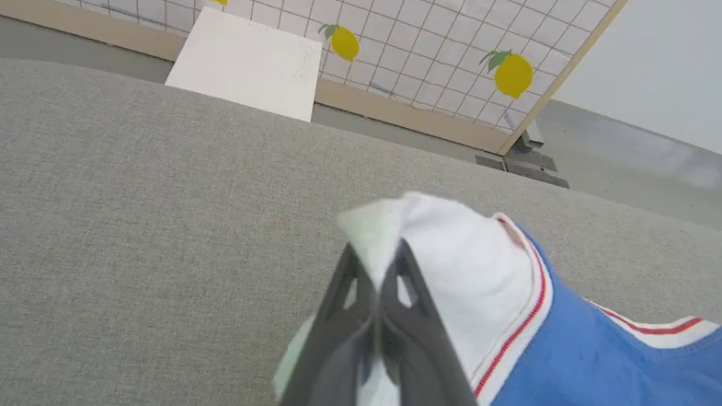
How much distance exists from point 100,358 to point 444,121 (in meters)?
0.858

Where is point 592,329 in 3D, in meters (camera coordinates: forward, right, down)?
(0.255, 0.134, 0.073)

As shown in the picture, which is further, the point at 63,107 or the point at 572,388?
the point at 63,107

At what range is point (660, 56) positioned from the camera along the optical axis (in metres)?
1.062

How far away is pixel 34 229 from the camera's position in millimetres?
257

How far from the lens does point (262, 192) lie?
32.3 centimetres

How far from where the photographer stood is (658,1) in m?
0.959

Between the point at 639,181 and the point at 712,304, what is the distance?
35.36 inches

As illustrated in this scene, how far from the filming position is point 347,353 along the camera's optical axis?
7.3 centimetres

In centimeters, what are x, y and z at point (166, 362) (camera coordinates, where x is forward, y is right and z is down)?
(23.2, -10.2, 8.4)

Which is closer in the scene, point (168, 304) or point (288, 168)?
point (168, 304)

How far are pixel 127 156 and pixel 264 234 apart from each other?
0.360ft

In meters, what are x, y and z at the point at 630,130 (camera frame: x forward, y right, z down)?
(1.300, 0.783, -0.212)

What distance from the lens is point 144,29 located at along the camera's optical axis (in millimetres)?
836

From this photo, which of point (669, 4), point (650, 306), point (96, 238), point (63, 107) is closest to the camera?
point (96, 238)

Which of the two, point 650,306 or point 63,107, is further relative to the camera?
point 650,306

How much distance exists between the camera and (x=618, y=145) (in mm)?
1267

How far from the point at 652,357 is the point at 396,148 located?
0.255 m

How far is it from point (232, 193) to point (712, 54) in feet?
4.043

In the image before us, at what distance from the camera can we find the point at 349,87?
92.6 cm

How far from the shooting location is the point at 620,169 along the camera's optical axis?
1.203 m

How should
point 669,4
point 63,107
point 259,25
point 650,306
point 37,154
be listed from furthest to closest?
point 669,4 → point 259,25 → point 650,306 → point 63,107 → point 37,154

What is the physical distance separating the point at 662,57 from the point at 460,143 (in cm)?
54.0
